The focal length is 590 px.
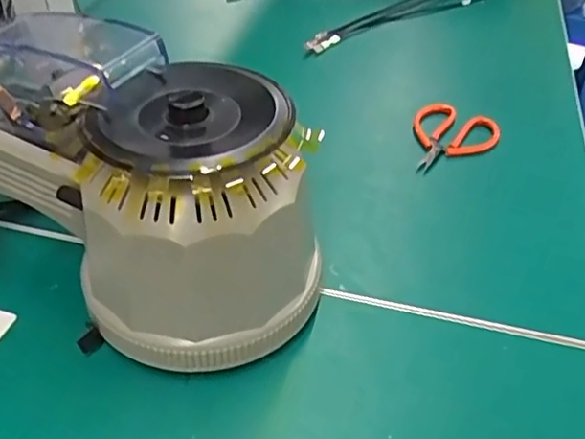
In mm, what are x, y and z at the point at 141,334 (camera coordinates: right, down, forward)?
(-91, 69, 351)

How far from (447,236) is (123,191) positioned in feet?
0.98

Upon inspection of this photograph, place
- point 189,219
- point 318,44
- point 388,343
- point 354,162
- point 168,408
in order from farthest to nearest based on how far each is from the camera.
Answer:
point 318,44
point 354,162
point 388,343
point 168,408
point 189,219

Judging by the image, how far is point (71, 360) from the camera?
369 mm

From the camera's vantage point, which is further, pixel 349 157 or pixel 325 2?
pixel 325 2

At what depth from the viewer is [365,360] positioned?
1.267 ft

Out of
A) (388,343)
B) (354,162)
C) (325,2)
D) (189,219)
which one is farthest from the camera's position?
(325,2)

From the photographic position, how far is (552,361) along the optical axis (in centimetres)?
38.9

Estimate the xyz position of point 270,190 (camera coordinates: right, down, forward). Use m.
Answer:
(-0.012, -0.016, 0.327)

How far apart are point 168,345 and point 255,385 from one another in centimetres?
6.0

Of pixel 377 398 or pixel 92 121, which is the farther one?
pixel 377 398

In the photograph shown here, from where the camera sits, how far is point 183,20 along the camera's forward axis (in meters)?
0.93

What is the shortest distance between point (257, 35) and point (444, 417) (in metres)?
0.59

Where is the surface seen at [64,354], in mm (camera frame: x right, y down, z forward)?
(-147, 87, 373)

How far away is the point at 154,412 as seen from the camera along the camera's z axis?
1.137ft

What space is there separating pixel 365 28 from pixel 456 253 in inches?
15.38

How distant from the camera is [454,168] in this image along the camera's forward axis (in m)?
0.55

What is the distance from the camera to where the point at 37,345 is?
1.248ft

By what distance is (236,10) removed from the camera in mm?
822

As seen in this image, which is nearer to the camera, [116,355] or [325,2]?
[116,355]

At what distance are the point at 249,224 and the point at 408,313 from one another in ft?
0.51

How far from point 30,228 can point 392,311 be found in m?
0.29

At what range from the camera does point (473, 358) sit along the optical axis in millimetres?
392
